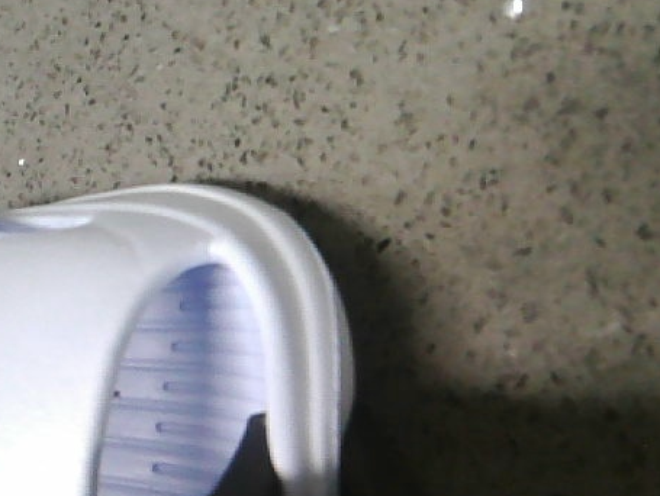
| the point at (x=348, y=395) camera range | 11.0 cm |
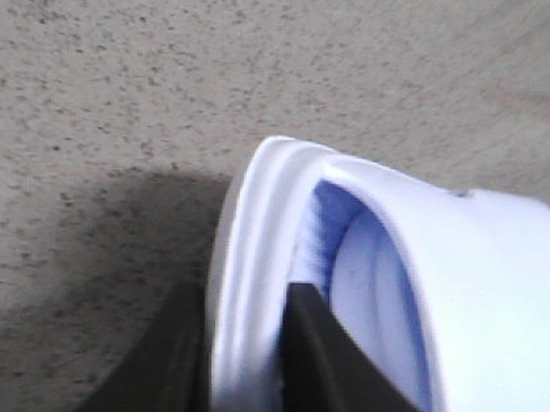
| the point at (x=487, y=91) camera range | 38.9 cm |
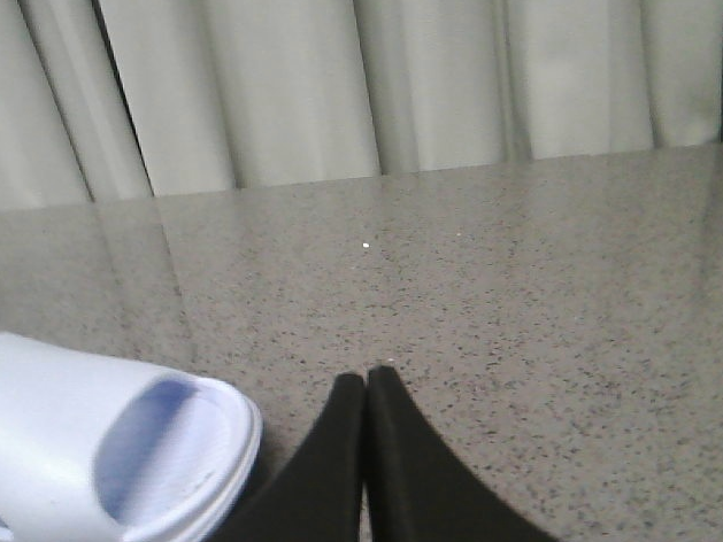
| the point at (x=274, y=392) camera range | 28.2 cm |
